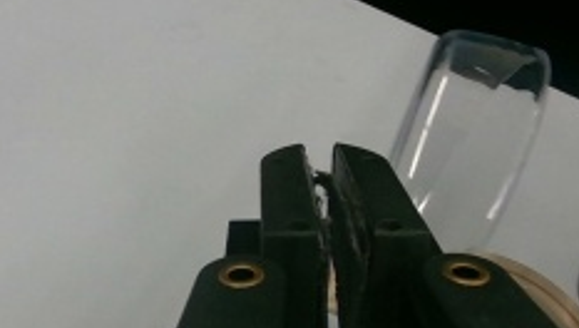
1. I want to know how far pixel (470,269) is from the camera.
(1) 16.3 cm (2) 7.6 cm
(2)
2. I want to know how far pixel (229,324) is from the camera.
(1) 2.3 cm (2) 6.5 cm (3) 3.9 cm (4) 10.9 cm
(2)
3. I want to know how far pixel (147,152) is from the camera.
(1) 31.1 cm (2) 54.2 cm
(1)
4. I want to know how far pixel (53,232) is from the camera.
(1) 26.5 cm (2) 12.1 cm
(1)
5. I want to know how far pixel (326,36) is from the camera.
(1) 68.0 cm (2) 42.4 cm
(2)
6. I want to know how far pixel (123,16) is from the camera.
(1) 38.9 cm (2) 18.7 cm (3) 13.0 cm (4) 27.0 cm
(1)
